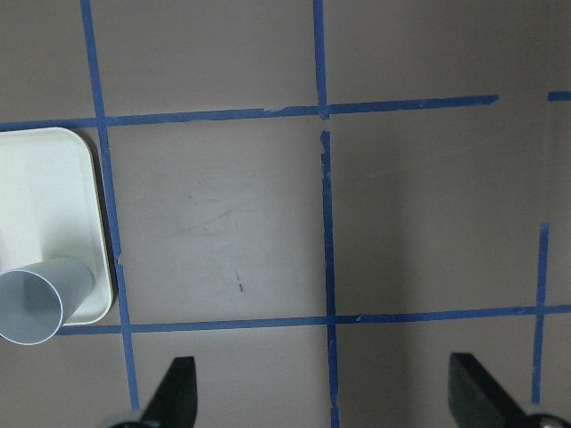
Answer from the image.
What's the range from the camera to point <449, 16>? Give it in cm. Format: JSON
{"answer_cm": 42.4}

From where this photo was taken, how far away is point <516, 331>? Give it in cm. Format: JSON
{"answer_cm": 48.5}

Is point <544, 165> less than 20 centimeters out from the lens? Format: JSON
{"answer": false}

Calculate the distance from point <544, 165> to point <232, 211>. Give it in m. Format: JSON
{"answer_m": 0.347}

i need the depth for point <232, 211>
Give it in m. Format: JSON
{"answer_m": 0.464}

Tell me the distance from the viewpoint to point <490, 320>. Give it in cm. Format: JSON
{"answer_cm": 48.3}

